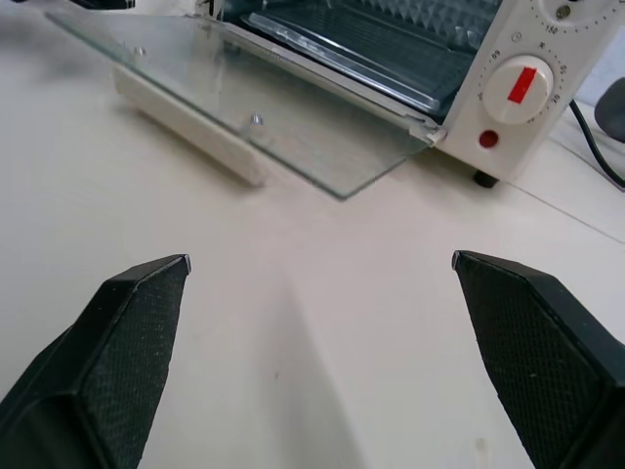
Input: what is distance of pixel (238, 38) to the camera
A rough figure will do.
Output: approx. 34 centimeters
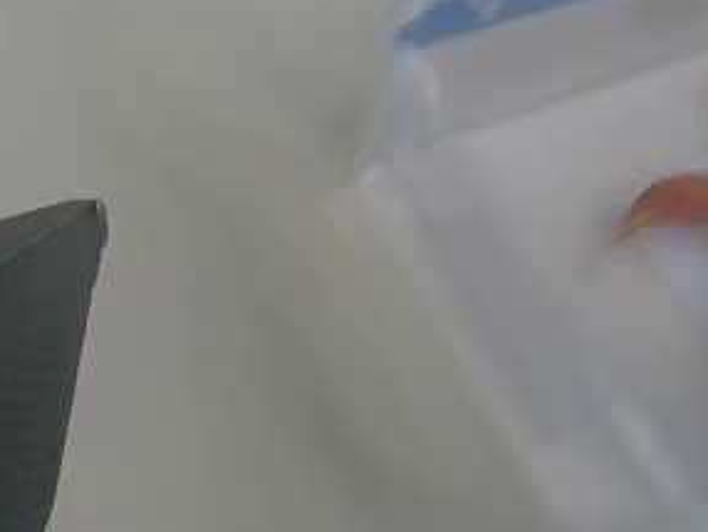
Input: what is distance of pixel (451, 144) to the camera
A rough figure will do.
Output: approx. 25 centimeters
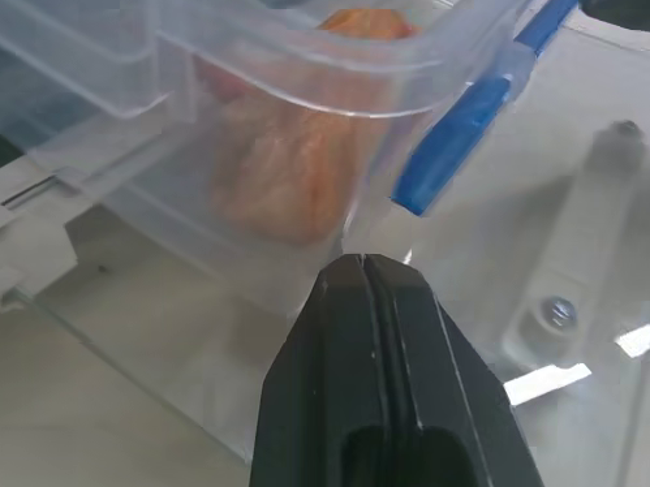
Input: what is distance of pixel (530, 43) to the camera
A rough figure will do.
Output: approx. 14 centimeters
